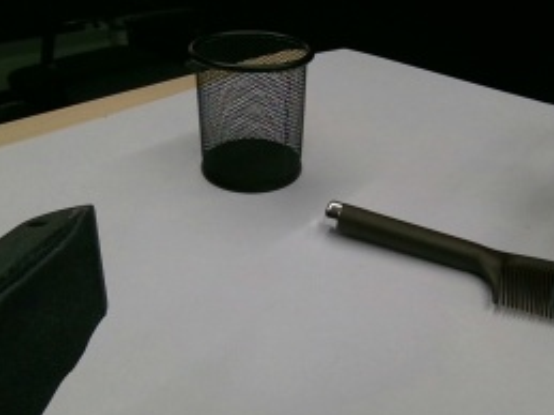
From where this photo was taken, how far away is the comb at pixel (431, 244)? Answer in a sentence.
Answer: The distance from the camera to the comb at pixel (431, 244) is 29.5 cm.
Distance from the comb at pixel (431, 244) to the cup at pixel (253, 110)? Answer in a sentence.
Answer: The distance from the cup at pixel (253, 110) to the comb at pixel (431, 244) is 14.9 cm.
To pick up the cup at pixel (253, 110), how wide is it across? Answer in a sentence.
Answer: To fit around the cup at pixel (253, 110), the fingers should spread 7.6 cm.
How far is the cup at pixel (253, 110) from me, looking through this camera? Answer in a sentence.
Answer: In this image, the depth of the cup at pixel (253, 110) is roughly 32.0 cm.
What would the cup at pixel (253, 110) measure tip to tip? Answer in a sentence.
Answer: Measured along its longest side, the cup at pixel (253, 110) is about 12.7 cm.
